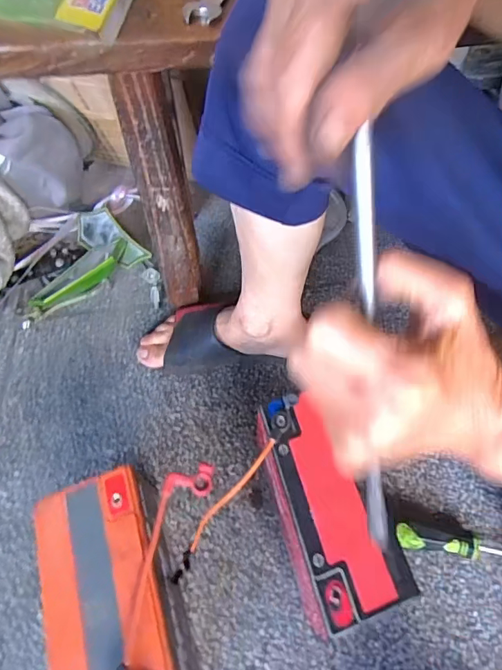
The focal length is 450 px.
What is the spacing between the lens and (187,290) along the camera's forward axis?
23.92 inches

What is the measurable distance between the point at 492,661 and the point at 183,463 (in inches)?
15.14

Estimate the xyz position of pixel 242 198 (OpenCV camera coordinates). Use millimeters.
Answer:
(-5, -115, 352)

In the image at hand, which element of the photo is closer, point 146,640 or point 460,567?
point 146,640

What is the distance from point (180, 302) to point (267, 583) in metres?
0.343

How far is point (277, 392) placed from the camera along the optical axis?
0.623 m

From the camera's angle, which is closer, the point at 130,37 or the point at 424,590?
the point at 130,37

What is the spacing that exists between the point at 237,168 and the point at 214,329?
264 millimetres

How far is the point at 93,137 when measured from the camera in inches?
27.48

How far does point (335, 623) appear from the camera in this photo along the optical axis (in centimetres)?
37.4

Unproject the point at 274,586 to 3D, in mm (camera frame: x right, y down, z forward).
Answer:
(32, 257, 539)

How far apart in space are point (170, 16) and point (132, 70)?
0.171 feet

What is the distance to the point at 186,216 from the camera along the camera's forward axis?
490 millimetres

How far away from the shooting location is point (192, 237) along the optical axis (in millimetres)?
520

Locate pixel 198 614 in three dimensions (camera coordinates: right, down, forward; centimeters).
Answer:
(-4.8, 27.5, 53.3)

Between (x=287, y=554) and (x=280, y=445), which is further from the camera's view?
(x=287, y=554)

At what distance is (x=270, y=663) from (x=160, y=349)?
34.8 cm

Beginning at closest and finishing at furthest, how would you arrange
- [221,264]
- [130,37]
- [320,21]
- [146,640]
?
[320,21], [130,37], [146,640], [221,264]

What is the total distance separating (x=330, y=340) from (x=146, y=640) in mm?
301

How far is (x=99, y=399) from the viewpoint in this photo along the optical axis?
2.047 feet

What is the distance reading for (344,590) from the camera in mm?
382

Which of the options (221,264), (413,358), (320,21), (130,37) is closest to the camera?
(320,21)

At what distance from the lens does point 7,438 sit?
0.607 m
